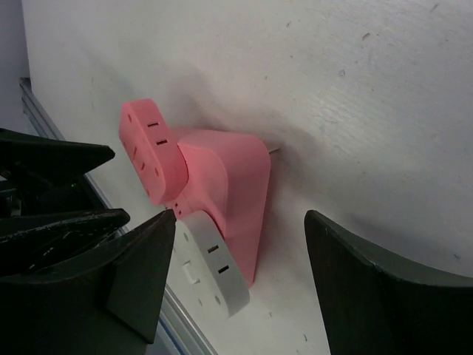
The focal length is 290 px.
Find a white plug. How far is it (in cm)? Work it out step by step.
Position in the image: (214, 275)
Edge pixels: (184, 217), (233, 314)
Span in pixels = √((233 - 184)² + (314 - 217)²) = 109 px
Real span ≈ 6.0 cm
Distance = focal length · real span / span in pixels = 290 · 6.0 / 109 = 16.0 cm
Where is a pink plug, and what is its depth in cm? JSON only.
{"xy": [211, 171], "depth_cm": 15.5}
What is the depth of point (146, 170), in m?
0.187
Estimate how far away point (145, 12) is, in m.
0.240
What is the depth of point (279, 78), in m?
0.167
